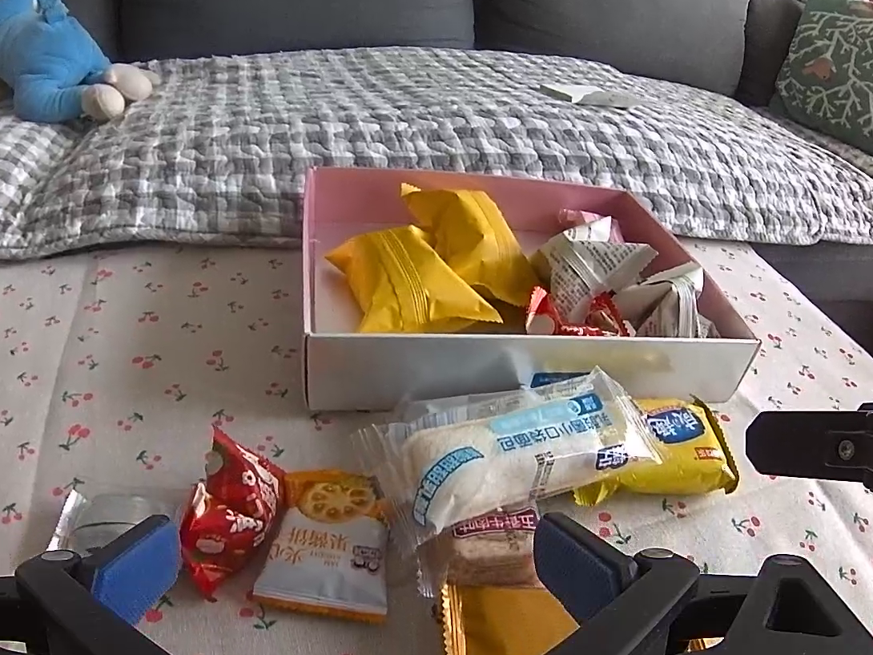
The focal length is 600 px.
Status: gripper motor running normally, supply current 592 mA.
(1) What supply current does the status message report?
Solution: The reported supply current is 592 mA.
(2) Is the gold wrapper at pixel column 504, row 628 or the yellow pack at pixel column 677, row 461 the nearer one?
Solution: gold wrapper
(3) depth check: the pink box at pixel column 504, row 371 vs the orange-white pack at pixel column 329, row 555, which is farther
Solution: pink box
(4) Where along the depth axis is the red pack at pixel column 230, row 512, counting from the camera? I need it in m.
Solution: 0.22
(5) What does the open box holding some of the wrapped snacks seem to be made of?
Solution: Cardboard
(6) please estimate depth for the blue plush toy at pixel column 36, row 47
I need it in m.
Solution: 0.57
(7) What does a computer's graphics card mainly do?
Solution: It mainly processes and renders images for display on a screen.
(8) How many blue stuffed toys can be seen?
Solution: One blue stuffed toy
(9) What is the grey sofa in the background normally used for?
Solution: It is normally used for sitting or lounging on.
